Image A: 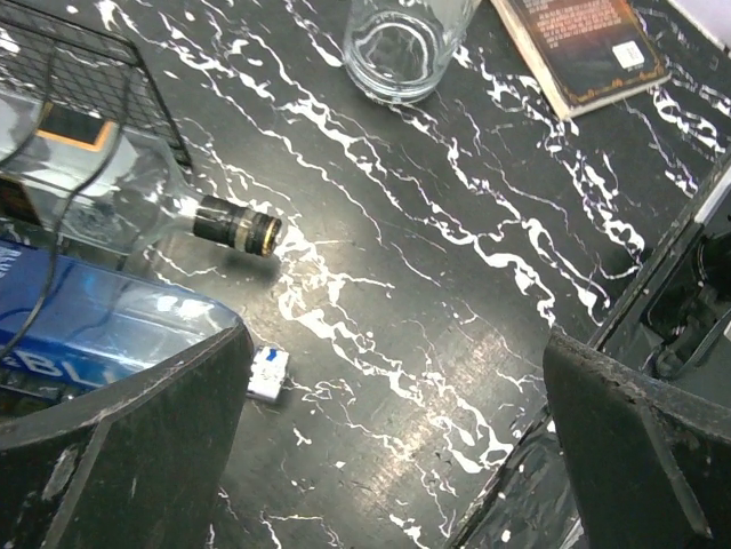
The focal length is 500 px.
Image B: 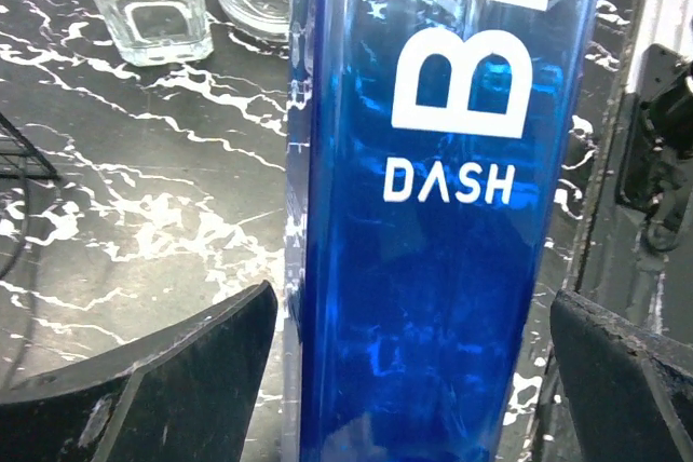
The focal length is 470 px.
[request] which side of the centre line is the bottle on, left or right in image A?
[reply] Left
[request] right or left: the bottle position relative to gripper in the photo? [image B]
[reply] Left
